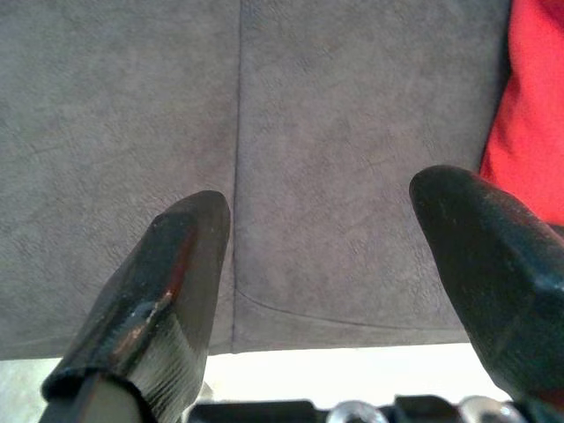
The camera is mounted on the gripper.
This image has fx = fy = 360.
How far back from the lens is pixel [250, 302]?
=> 11.4 inches
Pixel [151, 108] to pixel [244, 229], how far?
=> 4.4 inches
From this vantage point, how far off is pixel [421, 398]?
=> 2.2 inches
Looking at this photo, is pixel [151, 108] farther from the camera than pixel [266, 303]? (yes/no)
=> no
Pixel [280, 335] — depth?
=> 12.1 inches
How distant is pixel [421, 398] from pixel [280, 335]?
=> 10.5 inches
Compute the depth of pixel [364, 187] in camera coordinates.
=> 10.9 inches
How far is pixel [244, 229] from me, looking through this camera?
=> 10.7 inches
